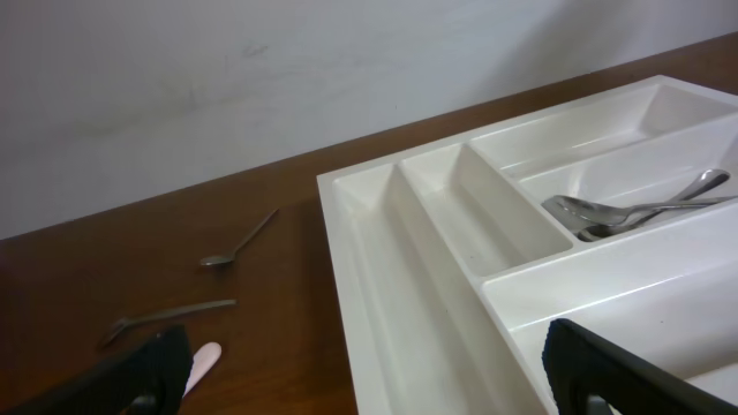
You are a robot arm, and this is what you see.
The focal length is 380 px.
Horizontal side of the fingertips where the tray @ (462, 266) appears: right
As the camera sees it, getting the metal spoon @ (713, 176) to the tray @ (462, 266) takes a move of 26.4 centimeters left, 7.2 centimeters down and 9.0 centimeters back.
